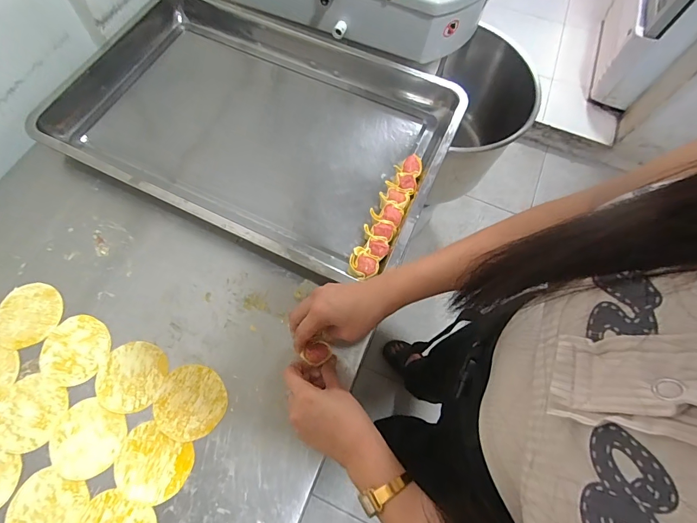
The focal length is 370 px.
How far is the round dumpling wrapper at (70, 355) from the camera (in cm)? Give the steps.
Opposite edges: (40, 350), (110, 350)
True size ≈ 8.8 cm
Size in the image = 110 - 40 = 70 px
Depth = focal length × true size / size in the image = 370 × 8.8 / 70 = 46.5 cm
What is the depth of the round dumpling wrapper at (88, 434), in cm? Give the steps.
Opposite edges: (106, 409), (63, 478)
True size ≈ 9.4 cm
Size in the image = √((106 - 63)² + (478 - 409)²) = 81 px
Depth = focal length × true size / size in the image = 370 × 9.4 / 81 = 42.9 cm
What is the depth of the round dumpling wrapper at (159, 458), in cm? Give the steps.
Opposite edges: (165, 434), (129, 500)
True size ≈ 8.5 cm
Size in the image = √((165 - 129)² + (500 - 434)²) = 75 px
Depth = focal length × true size / size in the image = 370 × 8.5 / 75 = 41.9 cm
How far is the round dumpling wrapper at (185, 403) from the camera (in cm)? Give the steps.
Opposite edges: (190, 364), (190, 442)
True size ≈ 9.4 cm
Size in the image = 442 - 364 = 78 px
Depth = focal length × true size / size in the image = 370 × 9.4 / 78 = 44.6 cm
